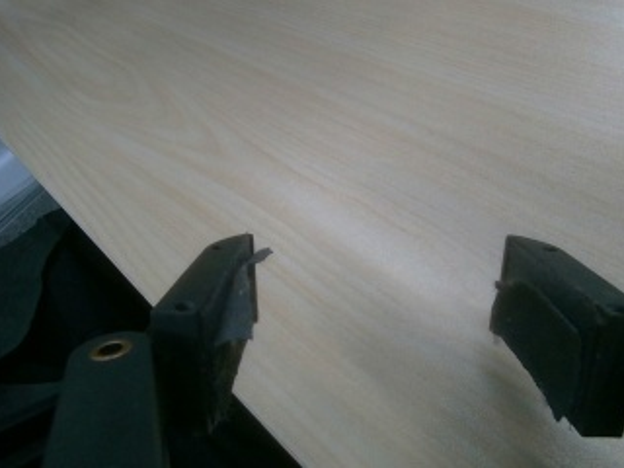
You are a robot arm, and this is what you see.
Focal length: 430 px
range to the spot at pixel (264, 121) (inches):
7.4
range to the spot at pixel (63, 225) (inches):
14.9
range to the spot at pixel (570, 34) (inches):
6.2
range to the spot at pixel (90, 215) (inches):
7.7
